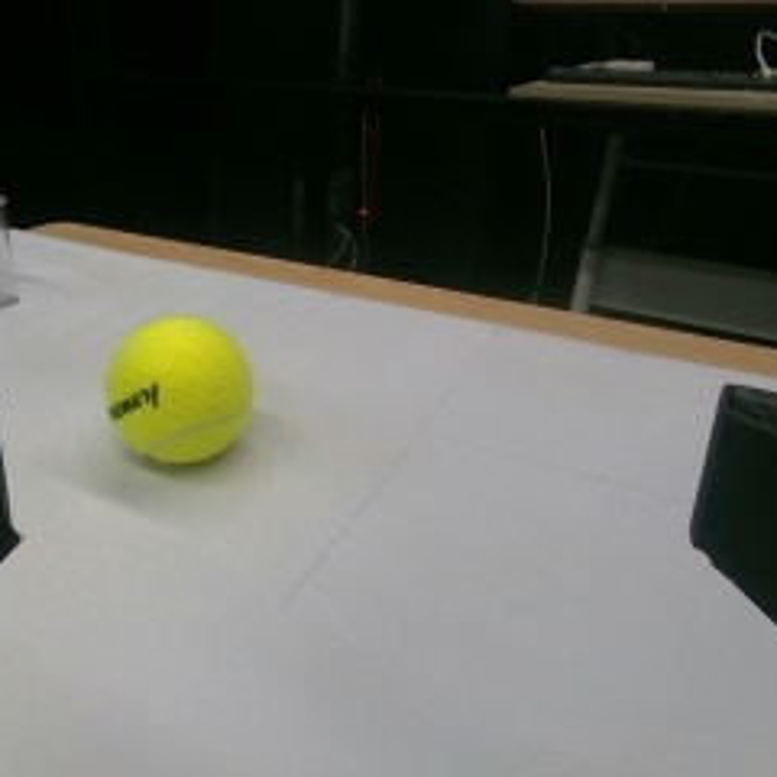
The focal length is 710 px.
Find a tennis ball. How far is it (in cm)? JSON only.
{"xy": [179, 380], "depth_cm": 28.8}
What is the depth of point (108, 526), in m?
0.283
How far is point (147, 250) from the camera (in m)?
0.642
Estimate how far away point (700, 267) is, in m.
1.524
